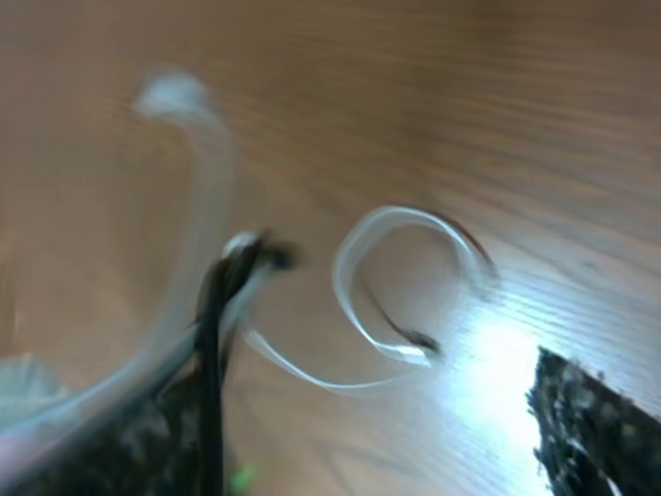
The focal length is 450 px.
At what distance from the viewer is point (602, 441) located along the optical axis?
0.072m

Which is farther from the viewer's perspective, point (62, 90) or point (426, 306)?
point (62, 90)

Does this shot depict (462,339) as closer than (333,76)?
Yes

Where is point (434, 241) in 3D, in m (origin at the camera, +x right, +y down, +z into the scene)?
(0.068, -0.004, 0.285)

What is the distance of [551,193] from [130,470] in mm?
231

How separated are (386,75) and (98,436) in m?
0.264

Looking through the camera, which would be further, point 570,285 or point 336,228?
point 336,228

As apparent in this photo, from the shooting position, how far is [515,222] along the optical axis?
249 mm

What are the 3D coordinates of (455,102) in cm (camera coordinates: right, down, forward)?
(7.4, -8.6, 25.7)

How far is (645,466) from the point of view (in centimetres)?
6.0

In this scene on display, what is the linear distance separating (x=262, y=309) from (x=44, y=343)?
58.3 centimetres

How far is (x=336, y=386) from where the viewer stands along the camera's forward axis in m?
0.371

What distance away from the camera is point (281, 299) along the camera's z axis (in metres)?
0.390

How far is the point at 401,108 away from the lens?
28.0cm

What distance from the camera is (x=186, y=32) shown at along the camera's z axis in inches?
15.56

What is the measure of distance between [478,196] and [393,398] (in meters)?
0.168

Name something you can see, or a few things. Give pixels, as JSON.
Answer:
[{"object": "white cable", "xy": [391, 281]}, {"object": "black cable", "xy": [212, 343]}]

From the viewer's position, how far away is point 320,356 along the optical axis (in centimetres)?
37.5
